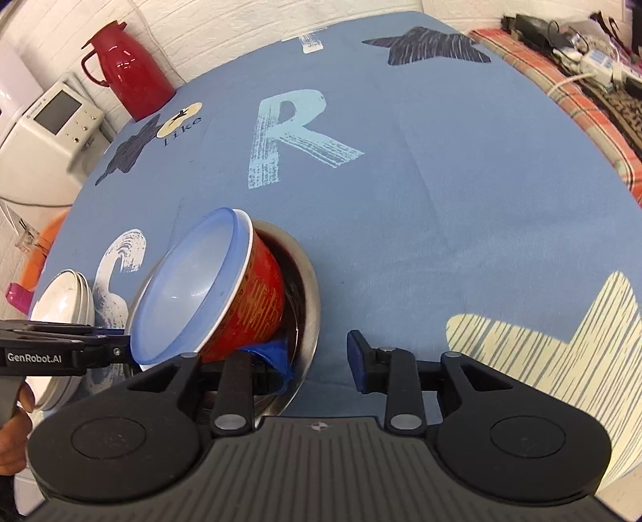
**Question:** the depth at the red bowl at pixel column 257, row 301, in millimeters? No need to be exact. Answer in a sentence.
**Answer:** The estimated depth of the red bowl at pixel column 257, row 301 from the camera is 112 millimetres.

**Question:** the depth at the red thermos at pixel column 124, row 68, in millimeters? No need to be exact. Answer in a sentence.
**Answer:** The estimated depth of the red thermos at pixel column 124, row 68 from the camera is 500 millimetres.

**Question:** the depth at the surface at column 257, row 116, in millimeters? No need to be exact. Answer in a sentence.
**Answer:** The estimated depth of the surface at column 257, row 116 from the camera is 369 millimetres.

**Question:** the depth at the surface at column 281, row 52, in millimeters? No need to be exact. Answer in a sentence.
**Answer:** The estimated depth of the surface at column 281, row 52 from the camera is 531 millimetres.

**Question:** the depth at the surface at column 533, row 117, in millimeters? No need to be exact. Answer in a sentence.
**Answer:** The estimated depth of the surface at column 533, row 117 from the camera is 225 millimetres.

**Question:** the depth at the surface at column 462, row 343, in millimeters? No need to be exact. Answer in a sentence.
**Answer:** The estimated depth of the surface at column 462, row 343 from the camera is 154 millimetres.

